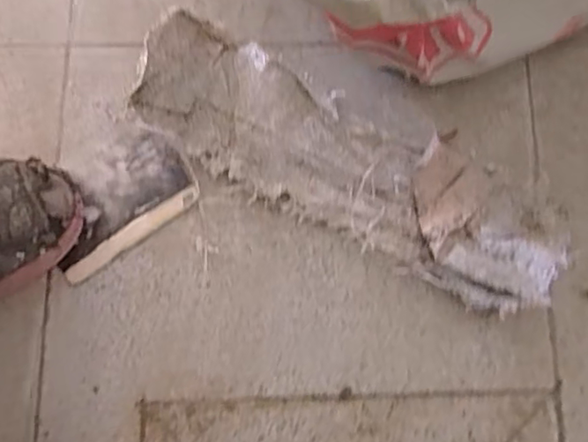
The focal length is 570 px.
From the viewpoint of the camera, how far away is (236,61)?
0.50m

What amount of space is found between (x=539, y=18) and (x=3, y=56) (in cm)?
45.5

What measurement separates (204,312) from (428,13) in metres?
0.28

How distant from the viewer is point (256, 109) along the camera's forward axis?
0.48 m

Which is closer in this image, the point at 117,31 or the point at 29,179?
the point at 29,179

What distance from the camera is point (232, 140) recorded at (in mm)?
476

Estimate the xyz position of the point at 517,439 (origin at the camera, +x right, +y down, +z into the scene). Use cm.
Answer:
(17.4, 16.9, 44.6)

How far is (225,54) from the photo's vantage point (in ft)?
1.64

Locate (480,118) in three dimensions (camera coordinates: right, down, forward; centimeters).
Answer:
(16.1, -8.8, 48.5)

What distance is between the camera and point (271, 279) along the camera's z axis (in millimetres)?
468

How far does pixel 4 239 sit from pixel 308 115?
0.832 feet

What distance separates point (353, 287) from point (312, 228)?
57 mm

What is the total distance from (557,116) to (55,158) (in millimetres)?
430

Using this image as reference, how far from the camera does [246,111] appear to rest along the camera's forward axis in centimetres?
47.9

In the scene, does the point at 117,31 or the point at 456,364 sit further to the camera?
the point at 117,31

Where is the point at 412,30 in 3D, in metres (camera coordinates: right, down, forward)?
(0.084, -0.136, 0.402)

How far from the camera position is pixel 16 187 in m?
0.44

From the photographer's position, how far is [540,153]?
0.48 metres

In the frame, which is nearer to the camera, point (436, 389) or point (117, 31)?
point (436, 389)

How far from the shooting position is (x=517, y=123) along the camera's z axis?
48.4 cm

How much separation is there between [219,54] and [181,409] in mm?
296
